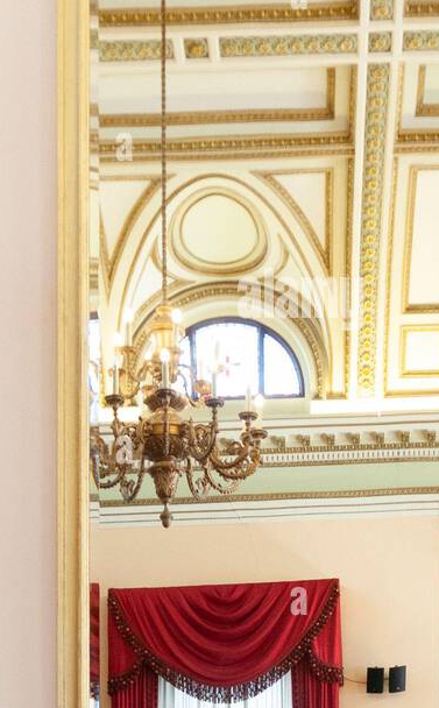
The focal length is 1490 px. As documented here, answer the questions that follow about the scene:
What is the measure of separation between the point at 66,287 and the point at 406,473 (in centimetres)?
105

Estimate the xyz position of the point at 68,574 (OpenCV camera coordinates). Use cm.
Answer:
(-40, 58, 396)

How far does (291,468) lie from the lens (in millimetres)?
4011

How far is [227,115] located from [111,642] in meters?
1.49

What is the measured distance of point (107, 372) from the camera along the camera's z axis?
403 centimetres

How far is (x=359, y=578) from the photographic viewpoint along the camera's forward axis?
394 centimetres

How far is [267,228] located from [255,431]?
0.57 m

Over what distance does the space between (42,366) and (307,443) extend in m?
0.75

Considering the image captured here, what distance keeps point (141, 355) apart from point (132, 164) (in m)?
0.55

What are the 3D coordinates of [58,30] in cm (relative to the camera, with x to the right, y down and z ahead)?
(-44, -90, 418)

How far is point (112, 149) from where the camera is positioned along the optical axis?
13.7 feet

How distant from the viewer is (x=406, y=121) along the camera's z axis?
423 centimetres

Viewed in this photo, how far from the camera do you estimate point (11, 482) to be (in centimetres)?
402

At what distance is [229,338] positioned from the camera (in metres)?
4.05

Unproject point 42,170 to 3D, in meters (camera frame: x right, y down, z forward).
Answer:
(-0.49, -0.50, 4.15)

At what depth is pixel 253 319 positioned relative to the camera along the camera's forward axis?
13.3ft

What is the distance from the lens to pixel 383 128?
4.24m

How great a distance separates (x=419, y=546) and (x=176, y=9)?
1645 millimetres
